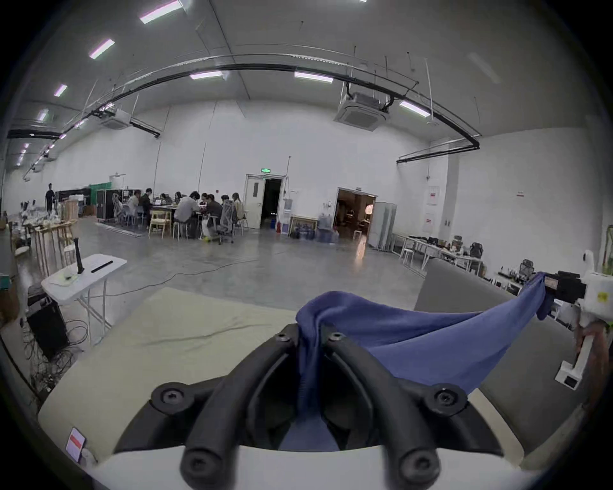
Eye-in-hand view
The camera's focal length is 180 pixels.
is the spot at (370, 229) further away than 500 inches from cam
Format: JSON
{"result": false}
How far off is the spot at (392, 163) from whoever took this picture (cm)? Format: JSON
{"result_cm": 658.1}
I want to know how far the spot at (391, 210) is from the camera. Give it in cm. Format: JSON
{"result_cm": 597.1}
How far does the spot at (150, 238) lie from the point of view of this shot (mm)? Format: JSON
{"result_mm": 3494}
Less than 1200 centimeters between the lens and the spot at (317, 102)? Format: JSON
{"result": true}
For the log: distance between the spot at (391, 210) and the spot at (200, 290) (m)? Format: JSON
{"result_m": 6.182}
